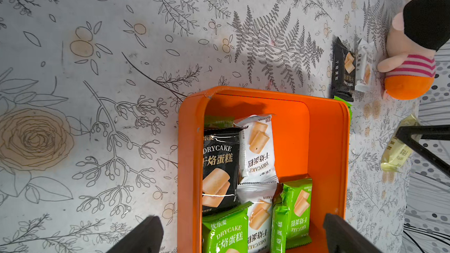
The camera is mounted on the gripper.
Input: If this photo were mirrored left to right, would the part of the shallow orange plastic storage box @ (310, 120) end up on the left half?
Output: yes
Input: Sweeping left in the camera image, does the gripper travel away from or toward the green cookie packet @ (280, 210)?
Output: away from
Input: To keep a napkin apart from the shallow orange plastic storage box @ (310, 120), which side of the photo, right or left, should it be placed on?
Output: left
